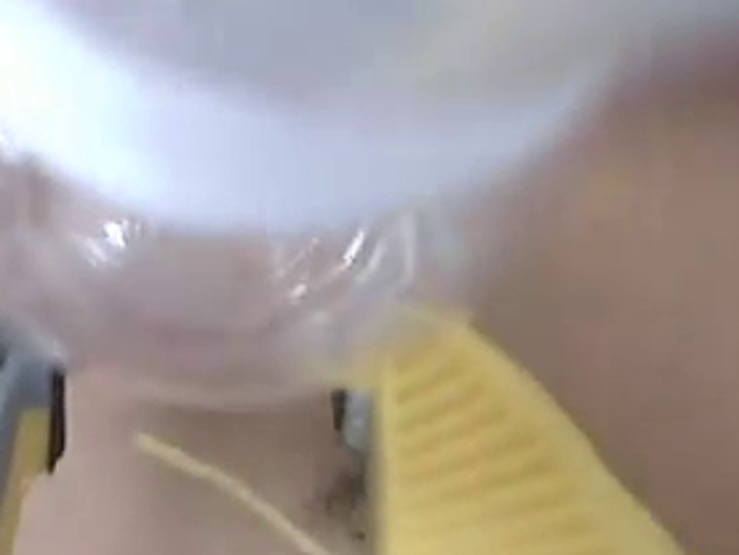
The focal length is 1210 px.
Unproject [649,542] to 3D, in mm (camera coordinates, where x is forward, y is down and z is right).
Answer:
(97, 19, 20)

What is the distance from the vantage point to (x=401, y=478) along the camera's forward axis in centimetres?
10.1

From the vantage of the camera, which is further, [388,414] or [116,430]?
[116,430]

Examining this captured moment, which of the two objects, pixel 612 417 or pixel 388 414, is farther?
pixel 612 417

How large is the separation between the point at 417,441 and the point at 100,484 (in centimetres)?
5.8

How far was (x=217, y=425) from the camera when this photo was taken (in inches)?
5.97

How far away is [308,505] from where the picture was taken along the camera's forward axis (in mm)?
153

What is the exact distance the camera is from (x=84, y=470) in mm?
150

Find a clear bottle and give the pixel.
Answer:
[225,46]

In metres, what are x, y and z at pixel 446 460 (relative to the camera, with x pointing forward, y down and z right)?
(0.104, 0.015, 0.006)

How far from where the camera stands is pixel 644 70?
0.16 m

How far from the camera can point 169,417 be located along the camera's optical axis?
15.1cm

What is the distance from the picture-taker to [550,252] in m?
0.16

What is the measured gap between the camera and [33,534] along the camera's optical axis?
0.489 feet

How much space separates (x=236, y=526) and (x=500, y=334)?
0.132ft

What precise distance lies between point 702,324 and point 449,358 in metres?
0.05
